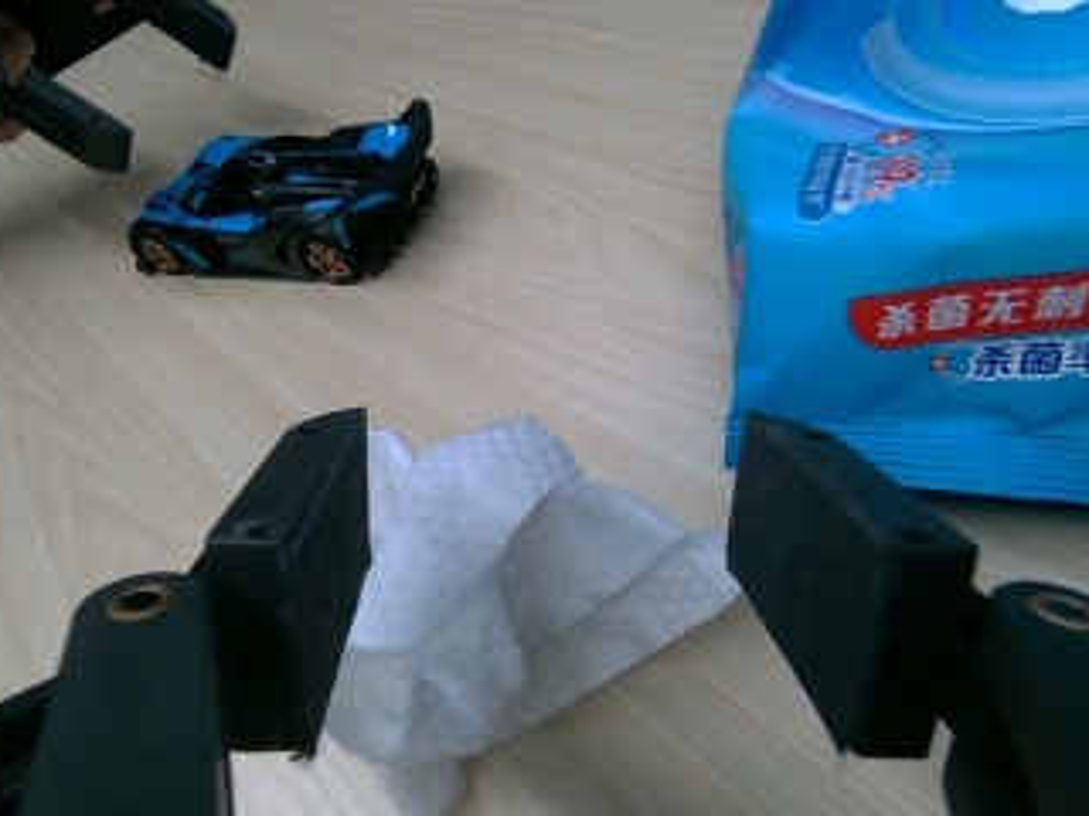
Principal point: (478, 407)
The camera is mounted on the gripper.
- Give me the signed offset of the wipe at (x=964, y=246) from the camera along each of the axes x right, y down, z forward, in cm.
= (8.2, -2.7, 12.5)
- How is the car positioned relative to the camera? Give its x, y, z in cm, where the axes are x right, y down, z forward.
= (-6.5, -7.1, 26.6)
